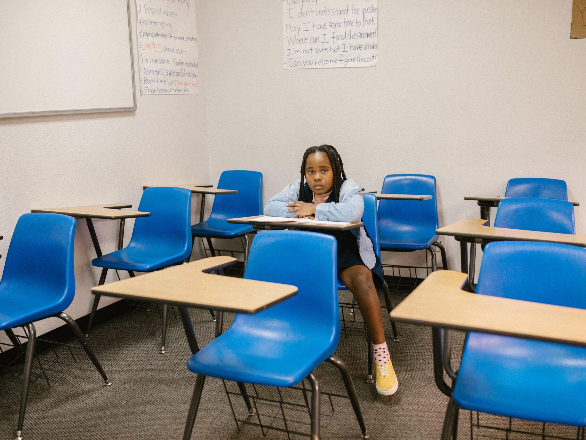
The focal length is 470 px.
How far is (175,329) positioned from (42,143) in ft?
4.47

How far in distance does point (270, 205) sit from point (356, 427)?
3.77 feet

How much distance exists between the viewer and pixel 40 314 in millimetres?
1947

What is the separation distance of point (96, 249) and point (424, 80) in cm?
262

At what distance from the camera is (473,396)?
1218 millimetres

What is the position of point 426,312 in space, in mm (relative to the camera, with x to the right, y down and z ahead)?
(305, 211, 1062)

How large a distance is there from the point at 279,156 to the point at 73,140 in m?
1.72

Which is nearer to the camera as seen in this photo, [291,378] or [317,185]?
[291,378]

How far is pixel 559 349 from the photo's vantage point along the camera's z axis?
1.40m

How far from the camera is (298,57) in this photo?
385 cm

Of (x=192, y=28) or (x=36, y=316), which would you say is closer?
(x=36, y=316)

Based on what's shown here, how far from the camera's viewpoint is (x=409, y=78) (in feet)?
11.7

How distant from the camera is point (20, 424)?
6.05ft

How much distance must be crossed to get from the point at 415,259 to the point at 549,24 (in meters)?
1.91

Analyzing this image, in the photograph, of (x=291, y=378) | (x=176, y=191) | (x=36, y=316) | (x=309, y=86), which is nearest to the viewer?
(x=291, y=378)

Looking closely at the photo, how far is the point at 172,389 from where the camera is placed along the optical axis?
7.35 feet

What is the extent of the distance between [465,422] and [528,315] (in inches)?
41.2

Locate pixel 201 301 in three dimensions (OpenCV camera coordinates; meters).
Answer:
(-0.23, 0.21, 1.19)

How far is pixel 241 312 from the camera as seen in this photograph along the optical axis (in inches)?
43.3

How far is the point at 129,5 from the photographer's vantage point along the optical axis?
3.27 metres

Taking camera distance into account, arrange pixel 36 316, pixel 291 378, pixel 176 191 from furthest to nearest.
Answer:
pixel 176 191
pixel 36 316
pixel 291 378

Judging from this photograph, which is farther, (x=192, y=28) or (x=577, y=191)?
(x=192, y=28)

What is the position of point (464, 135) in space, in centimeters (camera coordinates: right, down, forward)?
(128, -63, 347)
